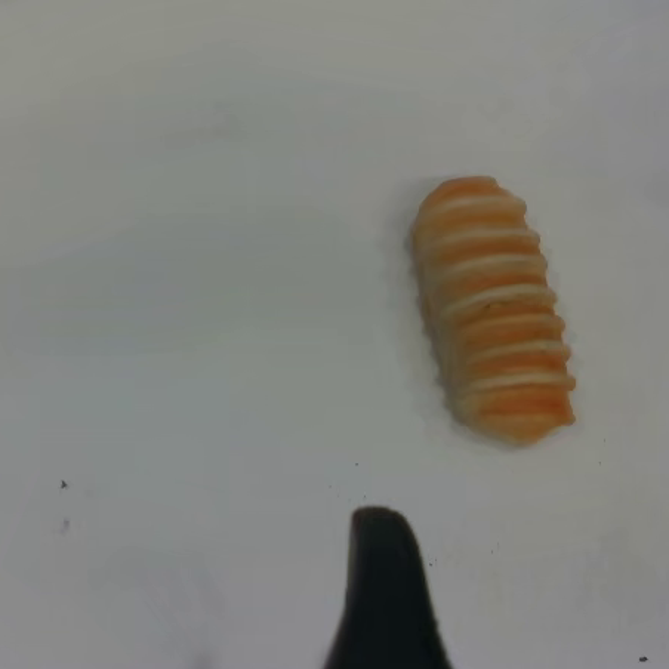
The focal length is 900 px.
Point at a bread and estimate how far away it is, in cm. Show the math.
Pixel: (492, 329)
Edge pixels: (453, 180), (528, 445)
Span in pixels = √((528 - 453)² + (445 - 180)²) = 275 px
True span ≈ 14.8 cm
Depth = focal length · true span / span in pixels = 900 · 14.8 / 275 = 48.4 cm
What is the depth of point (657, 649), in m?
0.44
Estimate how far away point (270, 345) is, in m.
0.50
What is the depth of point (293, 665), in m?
0.44
